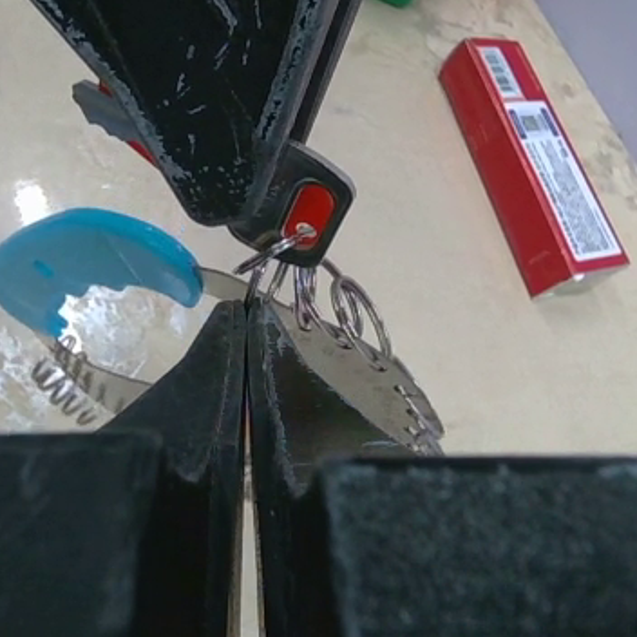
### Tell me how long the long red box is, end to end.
about 188 mm

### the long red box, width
about 62 mm

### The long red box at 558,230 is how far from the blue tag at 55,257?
about 363 mm

